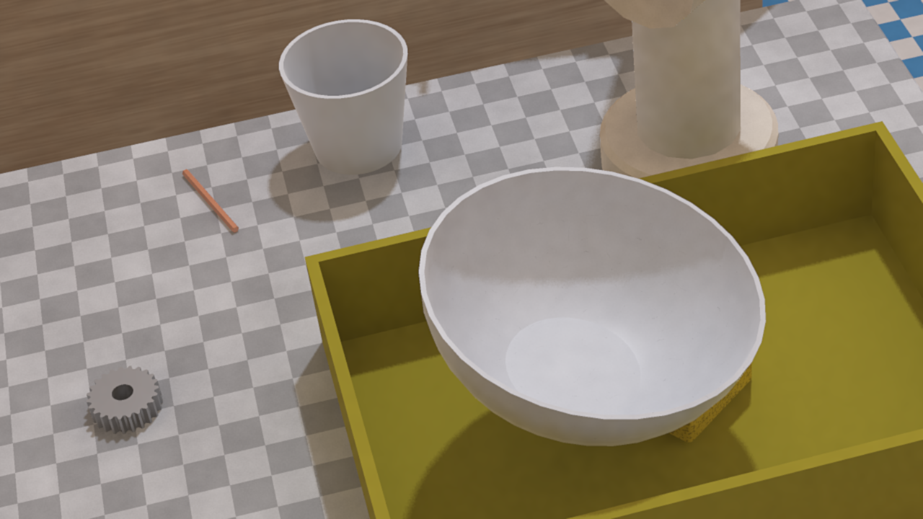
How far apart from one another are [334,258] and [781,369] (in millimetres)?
284

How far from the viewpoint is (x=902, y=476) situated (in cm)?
109.7

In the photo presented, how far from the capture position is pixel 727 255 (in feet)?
3.834

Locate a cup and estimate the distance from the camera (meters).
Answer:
[345,69], 1.429 meters

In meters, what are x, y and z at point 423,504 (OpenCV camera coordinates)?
(-0.022, 0.145, 1.176)

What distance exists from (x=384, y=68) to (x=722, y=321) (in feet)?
1.213

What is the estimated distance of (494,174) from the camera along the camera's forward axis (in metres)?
1.395

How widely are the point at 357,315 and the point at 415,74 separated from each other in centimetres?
54.2

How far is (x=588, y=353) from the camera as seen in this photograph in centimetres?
118.3

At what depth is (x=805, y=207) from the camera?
1.303 metres

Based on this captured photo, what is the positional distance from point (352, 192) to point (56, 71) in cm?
41.1

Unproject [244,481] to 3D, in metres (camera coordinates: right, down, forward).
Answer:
(-0.131, 0.135, 1.207)

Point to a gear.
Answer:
(125, 399)

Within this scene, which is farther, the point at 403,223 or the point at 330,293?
the point at 403,223

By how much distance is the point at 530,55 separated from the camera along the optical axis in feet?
5.870

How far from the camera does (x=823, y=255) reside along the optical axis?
1.297 m

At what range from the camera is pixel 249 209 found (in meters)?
1.393

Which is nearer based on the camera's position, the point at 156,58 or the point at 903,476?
the point at 903,476

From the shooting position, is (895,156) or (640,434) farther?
(895,156)
